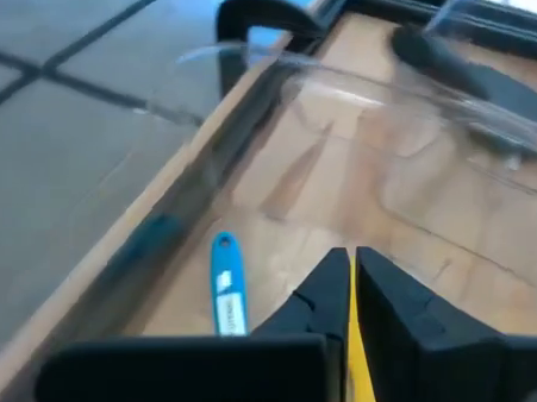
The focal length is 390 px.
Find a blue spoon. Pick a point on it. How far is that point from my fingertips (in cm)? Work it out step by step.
Where the fingertips would meet: at (355, 265), depth ≈ 11.0 cm
Blue spoon: at (228, 275), depth ≈ 19.9 cm
Ahead = object depth - fingertip depth = 19.9 - 11.0 = 8.9 cm
Right of the fingertips ≈ -5.7 cm
Down from the fingertips ≈ 2.1 cm
Total distance = sqrt(ahead^2 + right^2 + down^2) = sqrt(8.9^2 + (-5.7)^2 + 2.1^2) = 10.8 cm
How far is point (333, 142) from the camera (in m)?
0.289
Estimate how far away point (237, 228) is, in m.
0.233
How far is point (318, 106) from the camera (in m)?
0.311
